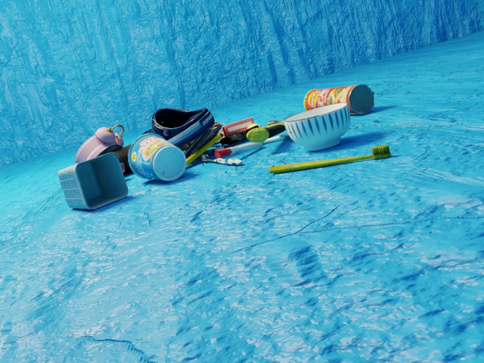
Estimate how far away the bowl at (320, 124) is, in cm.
98.0
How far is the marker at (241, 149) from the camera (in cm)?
112.1
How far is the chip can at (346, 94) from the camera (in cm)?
133.1
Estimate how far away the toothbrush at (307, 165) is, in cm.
82.0
